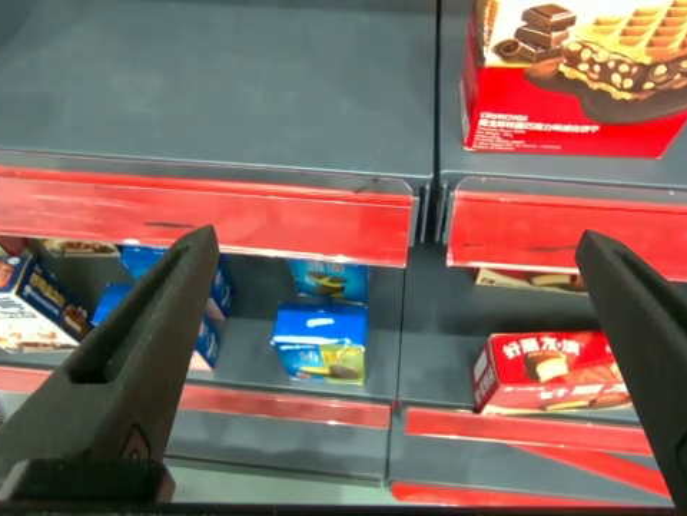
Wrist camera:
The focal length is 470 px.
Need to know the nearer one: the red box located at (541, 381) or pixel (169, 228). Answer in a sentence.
Of the red box located at (541, 381) and pixel (169, 228), the lower depth value goes to pixel (169, 228).
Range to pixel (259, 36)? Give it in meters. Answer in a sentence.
From where the picture was taken, pixel (259, 36) is about 0.292 meters away.
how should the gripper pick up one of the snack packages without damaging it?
grip the sides gently, don't crush it
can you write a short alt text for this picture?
a gripper's two dark fingers reach toward grey store shelves holding a few boxed snacks.
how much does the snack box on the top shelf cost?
i can't tell the price from this photo.
